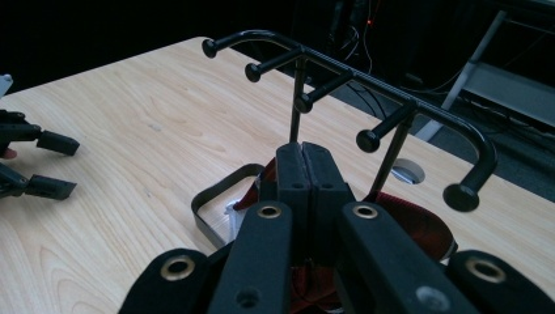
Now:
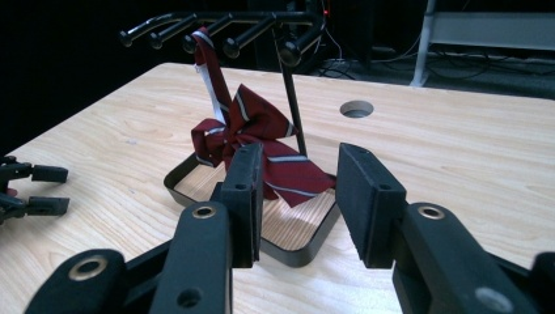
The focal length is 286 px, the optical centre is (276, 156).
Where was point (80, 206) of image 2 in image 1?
[86, 193]
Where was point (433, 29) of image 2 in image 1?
[471, 77]
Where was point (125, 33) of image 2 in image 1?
[212, 44]
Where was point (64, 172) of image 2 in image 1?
[75, 145]
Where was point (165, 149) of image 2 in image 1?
[192, 151]
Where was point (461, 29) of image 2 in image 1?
[497, 86]
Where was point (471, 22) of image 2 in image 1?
[510, 83]
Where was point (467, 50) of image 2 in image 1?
[492, 105]
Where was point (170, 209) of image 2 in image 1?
[189, 234]
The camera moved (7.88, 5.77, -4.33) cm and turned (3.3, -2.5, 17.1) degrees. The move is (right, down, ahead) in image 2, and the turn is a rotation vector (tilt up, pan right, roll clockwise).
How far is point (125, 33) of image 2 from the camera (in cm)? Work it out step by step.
In image 1: (212, 44)
Lens distortion: small
With the camera's turn undone = (212, 44) rotated by (-3.3, 2.5, -17.1) degrees = (199, 85)
Shift in x = 199 - 125 = 74 px
Pixels from centre = 199 - 276 = -77 px
Depth = (focal length * move right - pixels from centre * move ahead) / shift = (286 * 7.88 - (-77) * (-4.33)) / 74 = (2253.68 - 333.41) / 74 = 1920.27 / 74 = 25.9 cm
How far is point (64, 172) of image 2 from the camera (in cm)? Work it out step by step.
In image 1: (75, 145)
Lens distortion: small
With the camera's turn undone = (75, 145) rotated by (-3.3, 2.5, -17.1) degrees = (100, 218)
Shift in y = 218 - 172 = 46 px
Pixels from centre = 218 - 156 = 62 px
Depth = (focal length * move down - pixels from centre * move ahead) / shift = (286 * 5.77 - 62 * (-4.33)) / 46 = (1650.22 - (-268.46)) / 46 = 1918.68 / 46 = 41.7 cm
